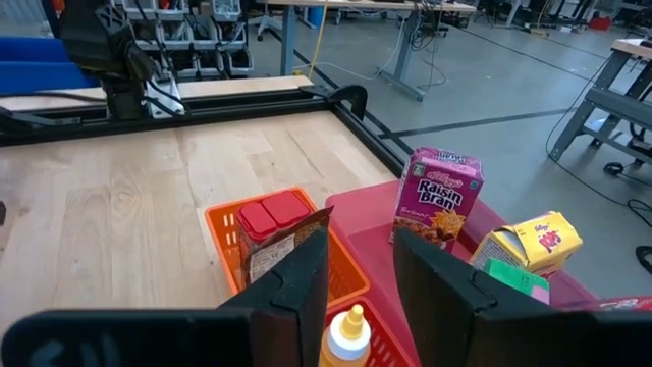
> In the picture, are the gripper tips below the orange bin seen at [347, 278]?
No
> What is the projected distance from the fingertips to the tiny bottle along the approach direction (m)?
0.066 m
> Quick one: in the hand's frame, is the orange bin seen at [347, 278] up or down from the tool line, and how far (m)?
0.138 m down
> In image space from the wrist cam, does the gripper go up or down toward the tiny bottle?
Down
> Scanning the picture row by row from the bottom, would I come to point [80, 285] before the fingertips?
Yes
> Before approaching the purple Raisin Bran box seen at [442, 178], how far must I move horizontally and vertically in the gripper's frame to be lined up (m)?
0.107 m right; 0.057 m down
